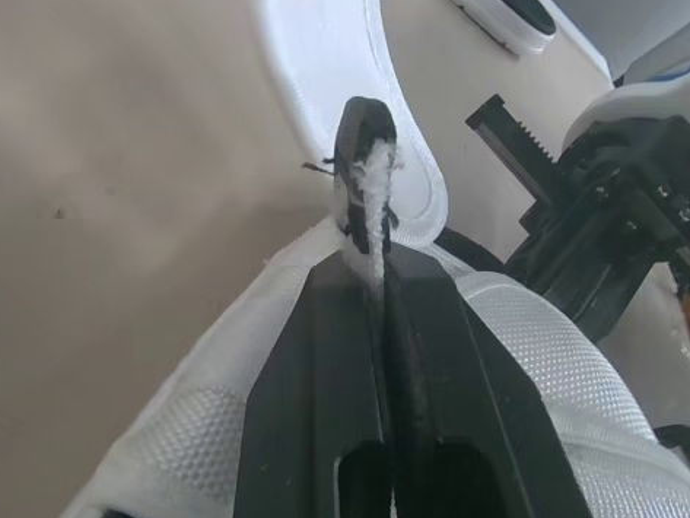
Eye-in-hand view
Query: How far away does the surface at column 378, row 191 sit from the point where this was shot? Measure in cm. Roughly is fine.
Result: Roughly 8 centimeters.
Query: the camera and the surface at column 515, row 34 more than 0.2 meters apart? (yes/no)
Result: Yes
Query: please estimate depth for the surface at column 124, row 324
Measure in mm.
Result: Estimated at 126 millimeters.
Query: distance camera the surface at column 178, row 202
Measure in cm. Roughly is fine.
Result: Estimated at 15 centimeters.
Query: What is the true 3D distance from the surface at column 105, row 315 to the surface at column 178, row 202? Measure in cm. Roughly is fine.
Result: Around 4 centimeters.
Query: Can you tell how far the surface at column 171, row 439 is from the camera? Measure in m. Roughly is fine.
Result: Somewhere near 0.07 meters.
